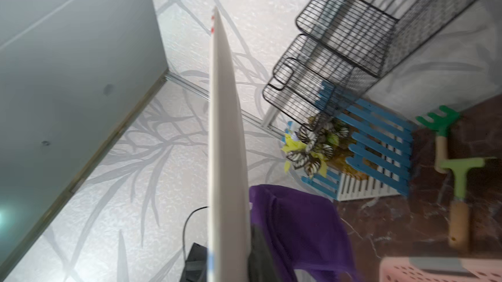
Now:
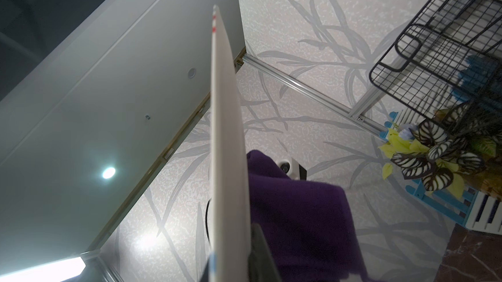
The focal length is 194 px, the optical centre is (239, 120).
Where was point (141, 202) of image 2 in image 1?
[39, 246]
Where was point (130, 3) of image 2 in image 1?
[18, 6]
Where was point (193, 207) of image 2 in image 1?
[112, 237]
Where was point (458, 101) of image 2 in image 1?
[318, 110]
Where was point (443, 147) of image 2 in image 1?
[312, 142]
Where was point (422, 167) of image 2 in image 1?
[304, 159]
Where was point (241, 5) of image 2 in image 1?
[161, 26]
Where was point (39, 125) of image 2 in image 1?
out of view
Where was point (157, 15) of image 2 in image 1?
[60, 23]
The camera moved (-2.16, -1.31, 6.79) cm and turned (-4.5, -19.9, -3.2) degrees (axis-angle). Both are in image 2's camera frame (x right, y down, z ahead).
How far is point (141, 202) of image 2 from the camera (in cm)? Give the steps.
Match in image 1: (39, 246)
Lens distortion: small, but non-square pixels can throw off triangulation
Depth by eye ~ 82.9 cm
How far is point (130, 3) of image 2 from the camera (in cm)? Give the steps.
Match in image 1: (18, 6)
Lens distortion: small, but non-square pixels can throw off triangulation
Depth by eye ~ 143.9 cm
